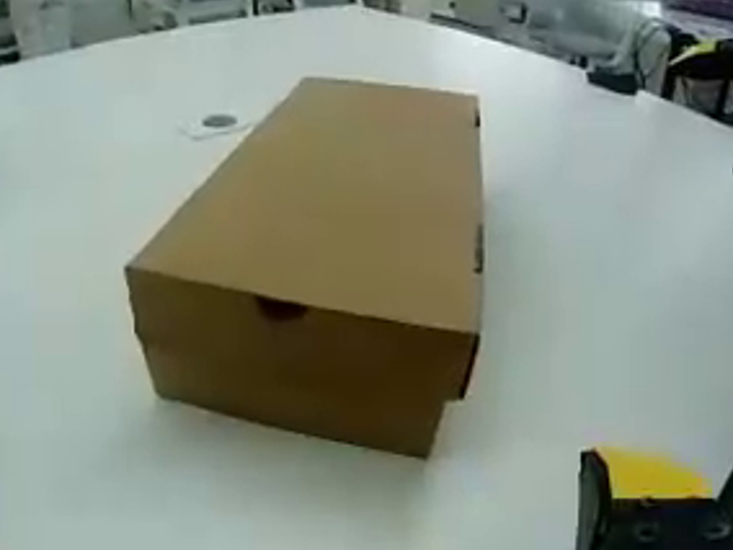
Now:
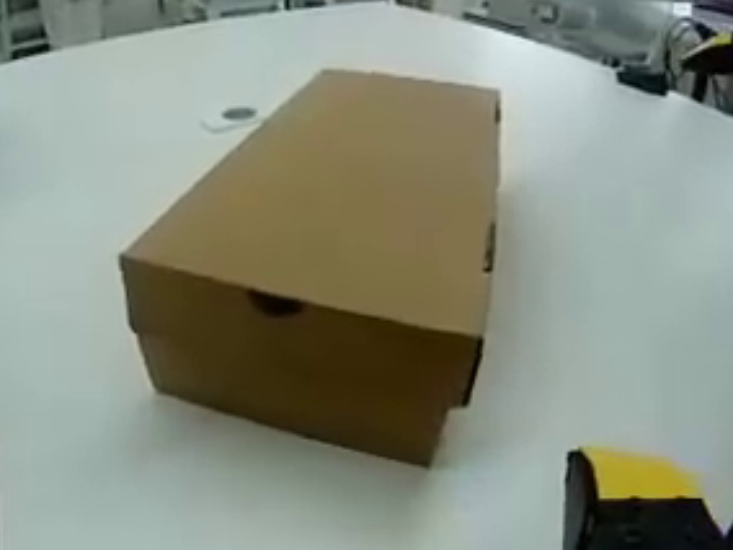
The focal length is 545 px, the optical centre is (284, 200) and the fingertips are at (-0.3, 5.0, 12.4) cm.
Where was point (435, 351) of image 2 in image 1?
[432, 349]
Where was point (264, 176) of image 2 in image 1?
[259, 186]
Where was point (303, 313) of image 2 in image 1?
[306, 317]
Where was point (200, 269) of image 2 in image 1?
[205, 278]
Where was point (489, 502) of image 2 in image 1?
[487, 493]
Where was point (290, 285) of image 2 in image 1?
[293, 290]
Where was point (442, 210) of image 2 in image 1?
[433, 216]
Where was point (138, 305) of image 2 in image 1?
[143, 314]
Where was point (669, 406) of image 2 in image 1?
[651, 396]
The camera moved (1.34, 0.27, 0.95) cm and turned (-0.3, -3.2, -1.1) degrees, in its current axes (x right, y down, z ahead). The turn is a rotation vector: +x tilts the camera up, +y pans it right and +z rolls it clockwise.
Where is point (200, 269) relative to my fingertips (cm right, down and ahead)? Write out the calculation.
In image 1: (205, 278)
Lens distortion: small
Without the rotation = (205, 278) rotated by (0.3, 3.2, 1.1) degrees = (234, 273)
Disparity in x = 234 - 200 = 34 px
Pixels from centre = 234 - 284 = -50 px
Depth = (focal length · move right - pixels from centre · move ahead) / disparity = (545 · 1.34 - (-50) · 0.95) / 34 = (730.3 - (-47.5)) / 34 = 777.8 / 34 = 22.9 cm
Right of the camera = (x - centre x) · depth / focal length = (200 - 284) · 22.9 / 545 = -3.5 cm
Down from the camera = (y - centre y) · depth / focal length = (269 - 200) · 22.9 / 545 = 2.9 cm
From the fingertips = (right, down, depth) - fingertips = (-3.5, 2.9, 22.9) - (-0.3, 5.0, 12.4) = (-3.2, -2.1, 10.5) cm
Between the fingers? no
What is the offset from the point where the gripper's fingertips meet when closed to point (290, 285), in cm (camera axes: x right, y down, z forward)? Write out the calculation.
In image 1: (293, 290)
Lens distortion: small
Without the rotation = (293, 290) rotated by (0.3, 3.2, 1.1) degrees = (322, 288)
Disparity in x = 322 - 290 = 32 px
Pixels from centre = 322 - 284 = 38 px
Depth = (focal length · move right - pixels from centre · move ahead) / disparity = (545 · 1.34 - 38 · 0.95) / 32 = (730.3 - 36.1) / 32 = 694.2 / 32 = 21.7 cm
Right of the camera = (x - centre x) · depth / focal length = (290 - 284) · 21.7 / 545 = 0.2 cm
Down from the camera = (y - centre y) · depth / focal length = (285 - 200) · 21.7 / 545 = 3.4 cm
From the fingertips = (right, down, depth) - fingertips = (0.2, 3.4, 21.7) - (-0.3, 5.0, 12.4) = (0.5, -1.6, 9.3) cm
Between the fingers? no
